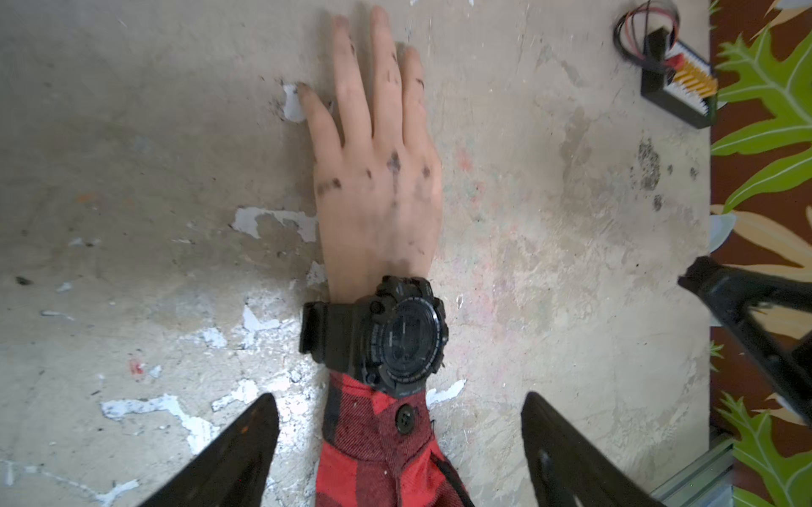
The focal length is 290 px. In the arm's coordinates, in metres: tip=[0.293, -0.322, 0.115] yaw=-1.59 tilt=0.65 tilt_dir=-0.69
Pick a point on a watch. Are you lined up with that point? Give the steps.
Watch: pixel (396, 339)
Going straight down, the gripper lands at: (369, 371)
Offset right in the picture ≈ 0.014 m
Offset up in the picture ≈ 0.011 m
Picture right, in the arm's axes = (cos(yaw), sin(yaw)) = (cos(-1.59), sin(-1.59)) = (-0.019, -1.000)
Picture up, in the arm's axes = (-sin(yaw), cos(yaw)) = (1.000, -0.019)
Move = offset right × picture right + offset up × picture up = 0.014 × (-0.019, -1.000) + 0.011 × (1.000, -0.019) = (0.011, -0.014) m
New position = tip + move = (0.293, -0.322) + (0.011, -0.014) = (0.304, -0.336) m
Distance to move = √(0.011² + (-0.014)²) = 0.018 m
Lined up (within 0.02 m)? 0.018 < 0.02, so yes
